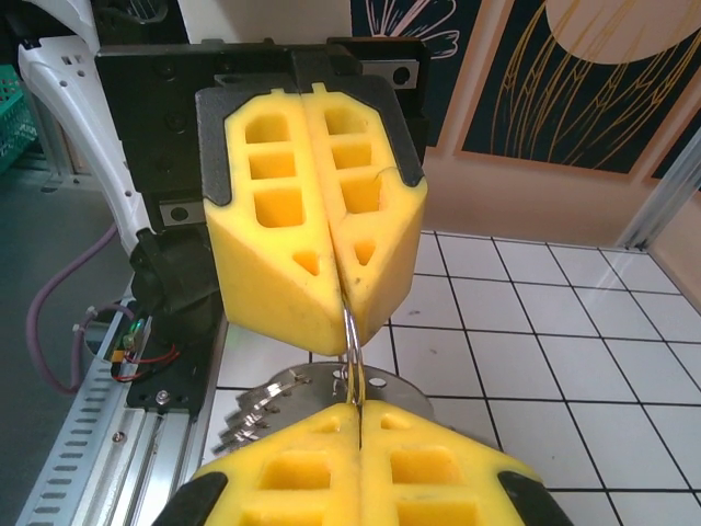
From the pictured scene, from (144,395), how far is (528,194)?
2.195 feet

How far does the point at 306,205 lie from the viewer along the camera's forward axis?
3.67 inches

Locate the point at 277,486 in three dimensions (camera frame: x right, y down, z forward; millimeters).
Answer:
(-12, 36, 71)

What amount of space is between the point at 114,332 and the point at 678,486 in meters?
0.63

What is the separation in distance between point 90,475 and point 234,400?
0.14m

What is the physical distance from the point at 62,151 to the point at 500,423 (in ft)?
2.33

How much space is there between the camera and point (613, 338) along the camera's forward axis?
596 millimetres

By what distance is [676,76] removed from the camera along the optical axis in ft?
2.09

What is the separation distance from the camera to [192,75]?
0.12 metres

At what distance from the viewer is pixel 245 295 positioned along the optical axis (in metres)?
0.10

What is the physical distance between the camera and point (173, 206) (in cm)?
15.3

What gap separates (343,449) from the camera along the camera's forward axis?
70mm

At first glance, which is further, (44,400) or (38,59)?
(44,400)

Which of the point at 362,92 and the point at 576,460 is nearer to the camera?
the point at 362,92

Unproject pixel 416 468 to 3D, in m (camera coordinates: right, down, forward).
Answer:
(0.011, 0.033, 0.071)

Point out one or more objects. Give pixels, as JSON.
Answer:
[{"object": "keyring", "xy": [352, 338]}]

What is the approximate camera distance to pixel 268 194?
0.09 meters
